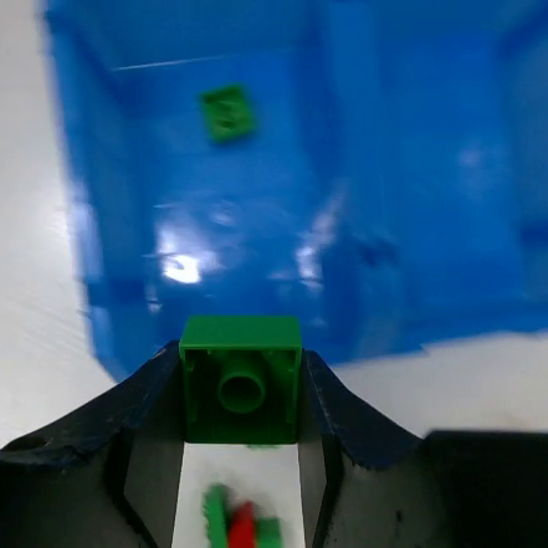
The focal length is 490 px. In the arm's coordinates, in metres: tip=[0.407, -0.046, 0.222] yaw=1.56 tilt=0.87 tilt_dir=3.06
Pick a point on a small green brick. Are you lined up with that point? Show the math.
Small green brick: pixel (228, 108)
Where the gripper would land if lowered vertically: (242, 357)
Error right in the image ≈ -0.003 m
Error up in the image ≈ 0.150 m
Image right, in the arm's axes = (cos(yaw), sin(yaw)) = (cos(1.56), sin(1.56)) = (0.011, 1.000)
Image up, in the arm's axes = (-sin(yaw), cos(yaw)) = (-1.000, 0.011)
Move = error right × image right + error up × image up = -0.003 × (0.011, 1.000) + 0.150 × (-1.000, 0.011) = (-0.150, -0.001) m
Target = tip + move = (0.407, -0.046) + (-0.150, -0.001) = (0.257, -0.047) m
Length of the move = √((-0.150)² + (-0.001)²) = 0.150 m
Lined up (within 0.02 m)? 0.150 ≥ 0.02, so no
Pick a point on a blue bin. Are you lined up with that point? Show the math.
Blue bin: pixel (431, 185)
Where the gripper would land if lowered vertically: (242, 357)
Error right in the image ≈ 0.148 m
Error up in the image ≈ 0.102 m
Image right, in the arm's axes = (cos(yaw), sin(yaw)) = (cos(1.56), sin(1.56)) = (0.011, 1.000)
Image up, in the arm's axes = (-sin(yaw), cos(yaw)) = (-1.000, 0.011)
Move = error right × image right + error up × image up = 0.148 × (0.011, 1.000) + 0.102 × (-1.000, 0.011) = (-0.100, 0.149) m
Target = tip + move = (0.407, -0.046) + (-0.100, 0.149) = (0.307, 0.103) m
Length of the move = √((-0.100)² + 0.149²) = 0.179 m
Lined up (within 0.02 m)? 0.179 ≥ 0.02, so no
